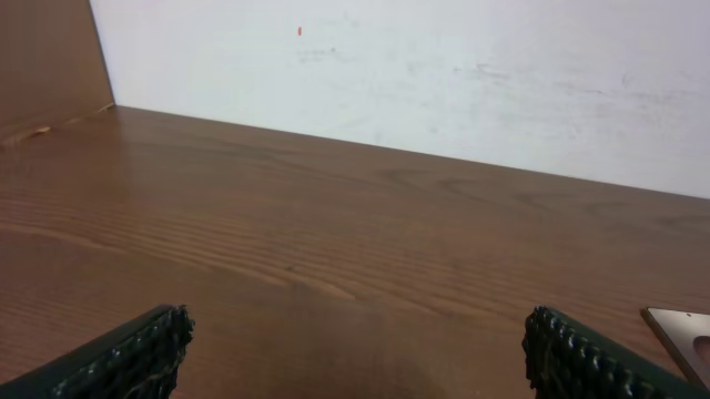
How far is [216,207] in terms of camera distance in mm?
416

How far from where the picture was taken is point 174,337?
0.095 metres

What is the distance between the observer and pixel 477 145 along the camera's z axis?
1.935 ft

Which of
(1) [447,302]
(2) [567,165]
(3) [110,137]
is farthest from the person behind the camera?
(2) [567,165]

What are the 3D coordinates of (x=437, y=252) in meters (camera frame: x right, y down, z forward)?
(0.086, 0.057, 0.391)

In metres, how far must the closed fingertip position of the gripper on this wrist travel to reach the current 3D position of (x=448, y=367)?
0.212

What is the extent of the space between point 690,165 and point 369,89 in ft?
1.687

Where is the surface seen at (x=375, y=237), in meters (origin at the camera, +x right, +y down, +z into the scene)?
(0.019, 0.042, 0.400)

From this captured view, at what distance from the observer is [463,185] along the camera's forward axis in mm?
527

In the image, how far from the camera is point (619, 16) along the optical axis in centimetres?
47.6

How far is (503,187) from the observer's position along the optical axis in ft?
1.763

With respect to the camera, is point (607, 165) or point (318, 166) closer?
point (318, 166)

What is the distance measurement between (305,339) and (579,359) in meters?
0.235

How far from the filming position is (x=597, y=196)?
0.546 metres

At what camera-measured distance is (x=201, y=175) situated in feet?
1.553

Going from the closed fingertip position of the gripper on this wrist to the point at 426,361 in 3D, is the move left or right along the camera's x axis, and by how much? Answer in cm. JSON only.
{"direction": "right", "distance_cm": 5.3}

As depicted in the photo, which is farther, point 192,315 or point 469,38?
point 469,38

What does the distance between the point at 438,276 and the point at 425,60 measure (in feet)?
1.109

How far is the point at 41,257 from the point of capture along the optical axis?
0.323 meters

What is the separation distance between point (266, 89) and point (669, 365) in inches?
23.63

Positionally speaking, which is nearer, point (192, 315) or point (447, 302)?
point (192, 315)

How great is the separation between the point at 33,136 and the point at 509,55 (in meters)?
0.701

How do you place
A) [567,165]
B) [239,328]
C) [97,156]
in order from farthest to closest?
1. [567,165]
2. [97,156]
3. [239,328]

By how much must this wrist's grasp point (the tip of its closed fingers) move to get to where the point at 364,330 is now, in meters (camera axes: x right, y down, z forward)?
(0.006, 0.073, 0.197)

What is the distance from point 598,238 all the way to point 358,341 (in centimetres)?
34.9

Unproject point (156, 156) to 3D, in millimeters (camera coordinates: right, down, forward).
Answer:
(-284, -61, 505)

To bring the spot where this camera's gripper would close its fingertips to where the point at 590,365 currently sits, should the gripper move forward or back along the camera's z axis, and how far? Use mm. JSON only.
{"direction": "back", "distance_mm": 23}
